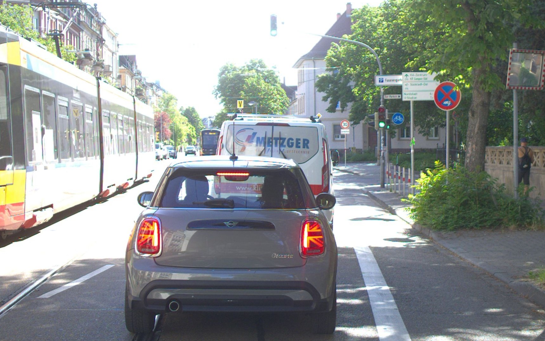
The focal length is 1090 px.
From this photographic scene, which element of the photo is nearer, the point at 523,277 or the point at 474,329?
the point at 474,329

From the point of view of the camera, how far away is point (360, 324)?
30.9 ft

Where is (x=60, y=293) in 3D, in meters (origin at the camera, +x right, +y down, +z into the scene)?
(-2.21, 1.27, 11.36)

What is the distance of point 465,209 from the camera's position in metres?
20.2

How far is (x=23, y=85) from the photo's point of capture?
16.9 metres

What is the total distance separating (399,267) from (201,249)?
6833 millimetres

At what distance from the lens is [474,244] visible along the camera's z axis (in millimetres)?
18245

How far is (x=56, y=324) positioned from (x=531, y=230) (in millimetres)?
11888

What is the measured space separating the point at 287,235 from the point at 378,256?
24.8 feet

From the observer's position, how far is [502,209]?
20.0 meters

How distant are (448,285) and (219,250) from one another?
5.05 metres

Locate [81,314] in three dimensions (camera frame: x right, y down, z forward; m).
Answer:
(-1.76, 1.31, 10.03)

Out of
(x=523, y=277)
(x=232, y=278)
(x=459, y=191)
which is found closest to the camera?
(x=232, y=278)

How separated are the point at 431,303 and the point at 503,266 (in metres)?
3.72

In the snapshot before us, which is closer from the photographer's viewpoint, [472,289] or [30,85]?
[472,289]

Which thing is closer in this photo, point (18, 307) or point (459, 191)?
point (18, 307)

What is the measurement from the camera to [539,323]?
32.9ft

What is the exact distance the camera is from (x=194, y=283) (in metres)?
8.21

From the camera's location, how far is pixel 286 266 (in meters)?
8.31

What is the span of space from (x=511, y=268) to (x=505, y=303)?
3.04m

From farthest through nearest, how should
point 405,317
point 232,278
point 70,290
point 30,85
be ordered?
point 30,85, point 70,290, point 405,317, point 232,278

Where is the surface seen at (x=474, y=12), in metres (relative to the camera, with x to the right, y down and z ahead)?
(3.75, -2.90, 20.14)

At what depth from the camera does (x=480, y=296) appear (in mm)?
11832
